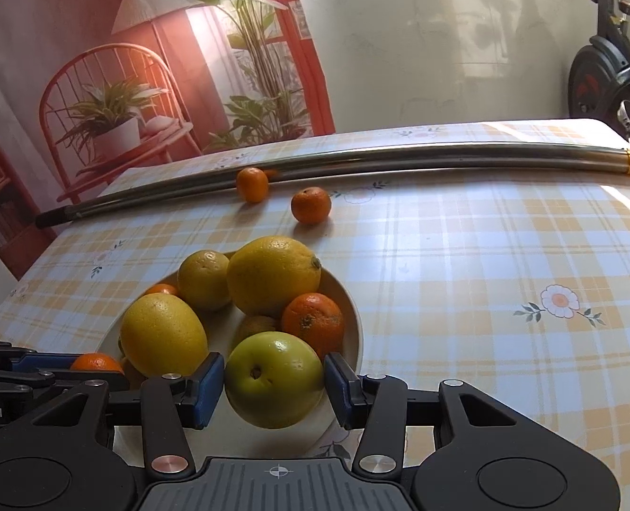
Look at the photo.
point (186,202) z-depth = 44.6 centimetres
point (545,481) camera depth = 4.4 centimetres
point (353,58) depth estimate = 124.0 centimetres
nearer to lens (point (369,160) / point (428,77)) = point (369,160)
